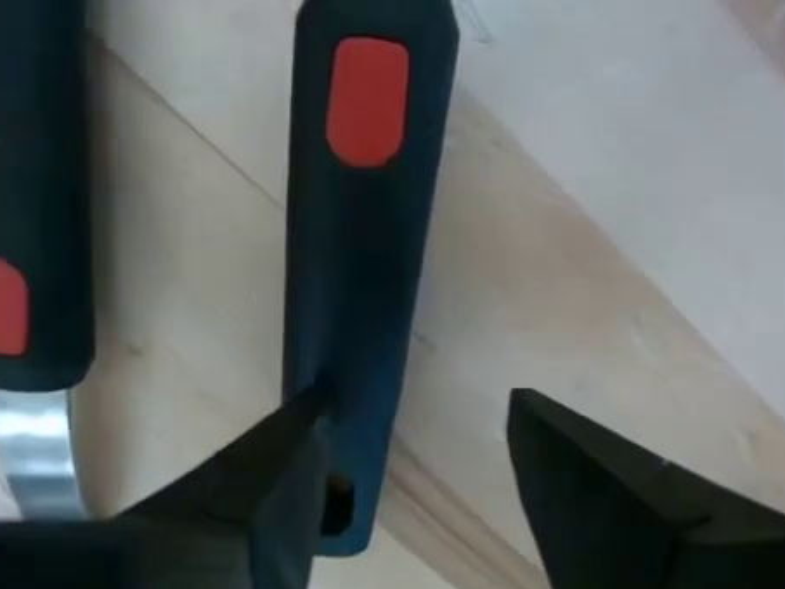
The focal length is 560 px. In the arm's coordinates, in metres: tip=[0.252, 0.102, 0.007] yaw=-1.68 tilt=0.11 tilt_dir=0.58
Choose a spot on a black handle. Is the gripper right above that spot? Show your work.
Black handle: pixel (11, 40)
Spot straight below the gripper: (420, 368)
Offset right in the image ≈ -0.073 m
Offset up in the image ≈ 0.066 m
Image right, in the arm's axes = (cos(yaw), sin(yaw)) = (cos(-1.68), sin(-1.68)) = (-0.109, -0.994)
Image up, in the arm's axes = (-sin(yaw), cos(yaw)) = (0.994, -0.109)
Move = offset right × image right + offset up × image up = -0.073 × (-0.109, -0.994) + 0.066 × (0.994, -0.109) = (0.074, 0.065) m
Goal = tip + move = (0.252, 0.102) + (0.074, 0.065) = (0.326, 0.167) m
Length of the move = √(0.074² + 0.065²) = 0.098 m
Lined up (within 0.02 m)? 0.098 ≥ 0.02, so no
